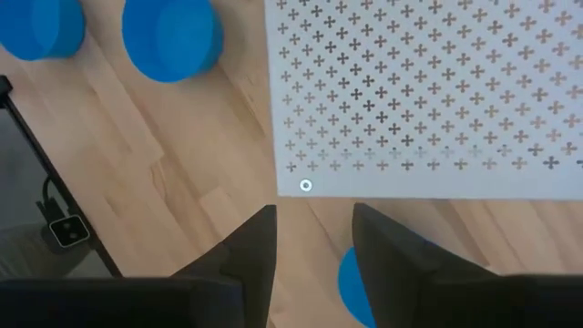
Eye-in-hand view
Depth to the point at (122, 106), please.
41.2cm
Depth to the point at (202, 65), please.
32.8cm
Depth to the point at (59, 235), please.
42.5cm
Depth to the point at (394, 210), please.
33.5cm
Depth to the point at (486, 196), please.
18.4cm
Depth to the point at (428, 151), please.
19.0cm
